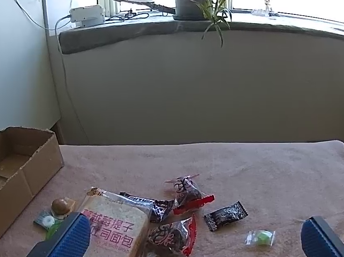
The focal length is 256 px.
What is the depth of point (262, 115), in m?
0.883
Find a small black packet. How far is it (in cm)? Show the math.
Pixel: (226, 213)
Edge pixels: (206, 224), (244, 208)
Size in pixels = √((244 - 206)² + (224 - 208)²) = 41 px
Actual size ≈ 5.4 cm
Depth = focal length × actual size / size in pixels = 256 × 5.4 / 41 = 33.7 cm
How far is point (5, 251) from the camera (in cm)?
25.2
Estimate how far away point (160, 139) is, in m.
0.922
